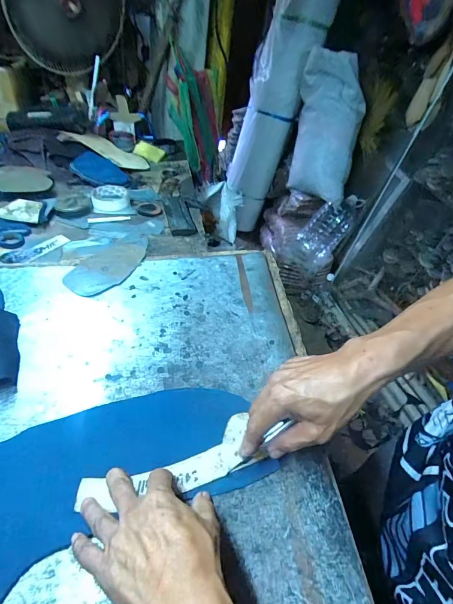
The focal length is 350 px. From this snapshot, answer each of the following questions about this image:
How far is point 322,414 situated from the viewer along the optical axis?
312 mm

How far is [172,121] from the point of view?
1120mm

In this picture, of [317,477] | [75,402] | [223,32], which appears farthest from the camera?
[223,32]

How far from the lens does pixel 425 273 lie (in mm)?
1691

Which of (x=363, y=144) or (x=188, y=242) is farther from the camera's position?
(x=363, y=144)

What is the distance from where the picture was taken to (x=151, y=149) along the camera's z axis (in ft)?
3.523

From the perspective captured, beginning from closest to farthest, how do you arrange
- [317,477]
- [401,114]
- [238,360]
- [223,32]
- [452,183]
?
[317,477] < [238,360] < [223,32] < [452,183] < [401,114]

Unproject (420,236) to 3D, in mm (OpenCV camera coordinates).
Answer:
(865, -289, 1545)

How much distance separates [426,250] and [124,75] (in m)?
1.525

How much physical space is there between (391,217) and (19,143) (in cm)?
154.8

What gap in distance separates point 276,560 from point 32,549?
0.732 feet

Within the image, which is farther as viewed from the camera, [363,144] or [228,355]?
[363,144]

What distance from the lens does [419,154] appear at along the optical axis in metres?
1.524

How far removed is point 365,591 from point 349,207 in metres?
1.768

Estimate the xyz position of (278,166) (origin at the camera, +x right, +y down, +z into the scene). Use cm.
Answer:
(33.7, -87.2, 223.3)

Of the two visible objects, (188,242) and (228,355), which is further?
(188,242)

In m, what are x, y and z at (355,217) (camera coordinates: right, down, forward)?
(0.676, -0.441, 1.820)

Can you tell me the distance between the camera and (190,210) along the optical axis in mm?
816

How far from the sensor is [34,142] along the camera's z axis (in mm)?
933

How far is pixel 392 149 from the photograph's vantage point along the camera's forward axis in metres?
1.729

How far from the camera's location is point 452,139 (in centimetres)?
150.2

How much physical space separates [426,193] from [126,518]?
1.735m

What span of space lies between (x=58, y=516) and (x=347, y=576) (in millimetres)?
276
